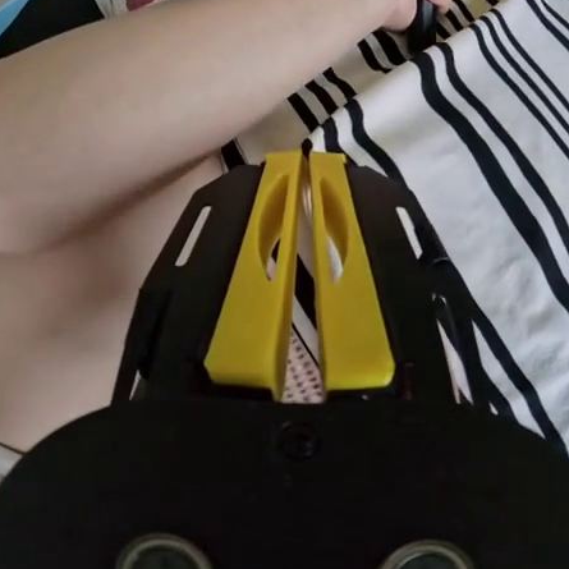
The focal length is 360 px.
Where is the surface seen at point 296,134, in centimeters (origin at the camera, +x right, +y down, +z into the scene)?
(0.9, -11.7, 26.7)

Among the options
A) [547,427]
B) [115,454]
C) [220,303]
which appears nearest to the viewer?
[115,454]

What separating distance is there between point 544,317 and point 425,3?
27.4 cm

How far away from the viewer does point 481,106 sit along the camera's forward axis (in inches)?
9.93

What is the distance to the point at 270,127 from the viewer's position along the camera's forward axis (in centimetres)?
26.8

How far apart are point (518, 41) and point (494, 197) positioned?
0.180 m

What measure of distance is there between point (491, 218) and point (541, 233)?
45 mm

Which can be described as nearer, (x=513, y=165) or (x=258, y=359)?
(x=258, y=359)

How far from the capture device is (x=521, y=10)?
249 millimetres

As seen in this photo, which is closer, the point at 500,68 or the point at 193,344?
the point at 193,344

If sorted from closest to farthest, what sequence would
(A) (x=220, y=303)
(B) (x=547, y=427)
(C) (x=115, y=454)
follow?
1. (C) (x=115, y=454)
2. (A) (x=220, y=303)
3. (B) (x=547, y=427)

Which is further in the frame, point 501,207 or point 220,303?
point 501,207

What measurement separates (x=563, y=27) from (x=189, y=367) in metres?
0.461

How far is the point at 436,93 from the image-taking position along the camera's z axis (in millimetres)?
255

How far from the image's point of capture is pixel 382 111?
257mm

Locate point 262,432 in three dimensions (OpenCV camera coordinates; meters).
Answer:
(-0.003, 0.024, 0.056)

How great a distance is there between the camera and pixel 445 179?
0.248m

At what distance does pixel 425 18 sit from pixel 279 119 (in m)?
0.162

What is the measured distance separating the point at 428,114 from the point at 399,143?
0.132ft

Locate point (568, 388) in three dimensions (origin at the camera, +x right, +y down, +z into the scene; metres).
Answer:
(0.203, 0.094, 0.222)

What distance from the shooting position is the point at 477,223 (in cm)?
24.2

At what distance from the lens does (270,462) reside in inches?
2.12

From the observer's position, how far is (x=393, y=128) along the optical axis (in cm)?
25.6
